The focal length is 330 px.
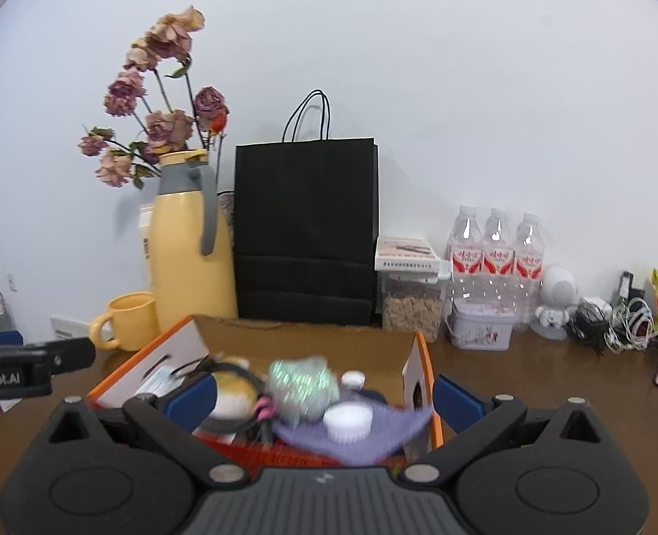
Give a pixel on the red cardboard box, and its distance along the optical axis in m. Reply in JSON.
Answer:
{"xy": [299, 458], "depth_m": 0.210}

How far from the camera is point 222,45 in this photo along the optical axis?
0.600 m

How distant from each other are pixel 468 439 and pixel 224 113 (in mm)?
486

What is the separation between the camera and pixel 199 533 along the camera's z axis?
0.116ft

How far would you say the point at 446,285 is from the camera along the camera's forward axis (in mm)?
505

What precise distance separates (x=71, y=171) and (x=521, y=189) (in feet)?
3.950

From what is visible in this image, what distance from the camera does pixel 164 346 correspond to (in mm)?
381

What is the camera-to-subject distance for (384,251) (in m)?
0.508

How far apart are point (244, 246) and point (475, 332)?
42.4 cm

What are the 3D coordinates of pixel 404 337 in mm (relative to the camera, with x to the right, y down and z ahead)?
(97, 89, 413)

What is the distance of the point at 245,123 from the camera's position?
25.08 inches

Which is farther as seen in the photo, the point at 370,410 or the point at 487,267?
the point at 487,267

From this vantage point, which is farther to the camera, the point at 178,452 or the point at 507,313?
the point at 507,313

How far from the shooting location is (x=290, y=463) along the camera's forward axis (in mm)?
211

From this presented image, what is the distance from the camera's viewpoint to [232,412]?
11.23 inches

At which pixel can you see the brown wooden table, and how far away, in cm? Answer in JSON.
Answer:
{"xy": [526, 368], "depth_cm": 43.2}

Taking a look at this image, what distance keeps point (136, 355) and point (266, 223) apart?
0.318 meters

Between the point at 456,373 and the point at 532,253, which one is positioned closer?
the point at 456,373

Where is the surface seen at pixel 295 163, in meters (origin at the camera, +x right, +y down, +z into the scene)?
(-0.055, -0.175, 0.536)
